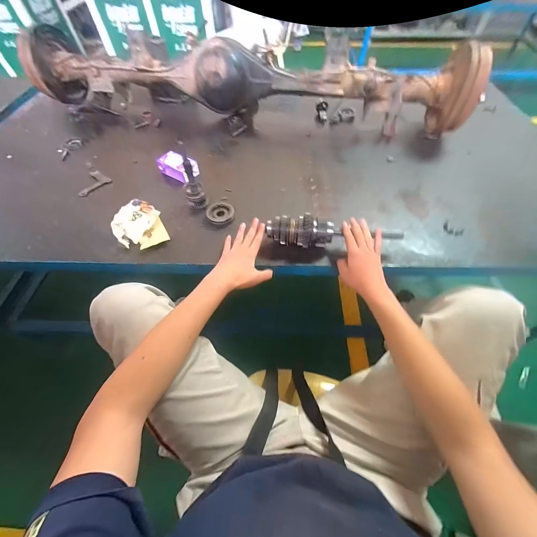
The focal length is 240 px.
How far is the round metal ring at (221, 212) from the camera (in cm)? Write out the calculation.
Opposite edges: (205, 213), (234, 213)
Physical size ~ 7.6 cm
Size in the image = 234 - 205 = 29 px
Distance = focal length * physical size / size in the image = 240 * 7.6 / 29 = 62.9 cm
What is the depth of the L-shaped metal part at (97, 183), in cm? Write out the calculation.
Opposite edges: (78, 196), (111, 178)
Physical size ~ 10.8 cm
Size in the image = sqrt((111 - 78)**2 + (196 - 178)**2) = 38 px
Distance = focal length * physical size / size in the image = 240 * 10.8 / 38 = 68.2 cm
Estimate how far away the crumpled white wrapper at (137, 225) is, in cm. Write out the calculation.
Opposite edges: (149, 204), (118, 241)
Physical size ~ 11.9 cm
Size in the image = sqrt((149 - 118)**2 + (241 - 204)**2) = 48 px
Distance = focal length * physical size / size in the image = 240 * 11.9 / 48 = 59.5 cm
